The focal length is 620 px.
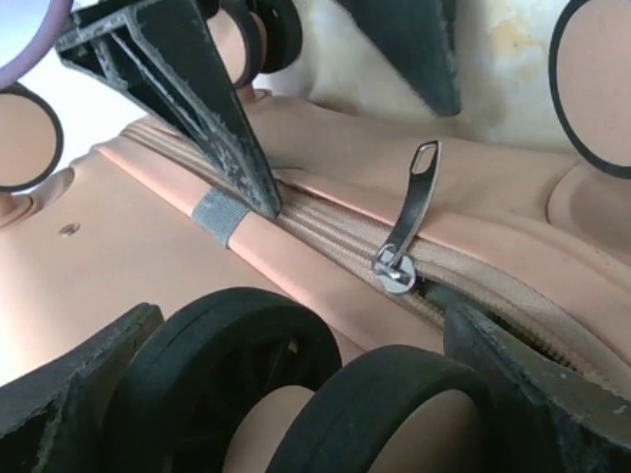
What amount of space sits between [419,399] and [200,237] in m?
0.160

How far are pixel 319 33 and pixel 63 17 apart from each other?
6.40 inches

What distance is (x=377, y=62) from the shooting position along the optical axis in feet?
1.067

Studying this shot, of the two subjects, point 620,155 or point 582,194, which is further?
point 582,194

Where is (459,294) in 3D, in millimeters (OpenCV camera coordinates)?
(36, 15, 156)

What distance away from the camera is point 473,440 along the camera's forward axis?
0.317 feet

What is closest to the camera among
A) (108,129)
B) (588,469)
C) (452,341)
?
(588,469)

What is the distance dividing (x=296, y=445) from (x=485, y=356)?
0.152ft

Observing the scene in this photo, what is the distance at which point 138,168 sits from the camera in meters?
0.287

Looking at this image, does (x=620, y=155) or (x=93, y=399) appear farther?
(x=620, y=155)

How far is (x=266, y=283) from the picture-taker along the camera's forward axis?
0.197 m

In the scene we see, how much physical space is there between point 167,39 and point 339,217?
77 mm

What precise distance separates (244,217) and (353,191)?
4.1 centimetres

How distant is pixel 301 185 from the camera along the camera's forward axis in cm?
22.1

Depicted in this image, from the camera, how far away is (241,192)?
0.739 feet

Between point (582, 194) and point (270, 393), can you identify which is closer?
point (270, 393)

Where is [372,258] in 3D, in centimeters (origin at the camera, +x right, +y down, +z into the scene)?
(1.6, 0.6, 17.6)

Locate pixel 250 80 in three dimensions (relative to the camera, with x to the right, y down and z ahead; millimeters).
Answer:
(-38, -89, 355)

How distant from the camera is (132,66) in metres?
0.229

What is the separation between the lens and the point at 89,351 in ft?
0.356

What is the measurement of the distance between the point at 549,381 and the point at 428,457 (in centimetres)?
2.5

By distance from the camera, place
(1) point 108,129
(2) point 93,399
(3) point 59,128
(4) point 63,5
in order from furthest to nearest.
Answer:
(1) point 108,129 → (3) point 59,128 → (4) point 63,5 → (2) point 93,399

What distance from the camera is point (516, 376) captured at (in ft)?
0.324
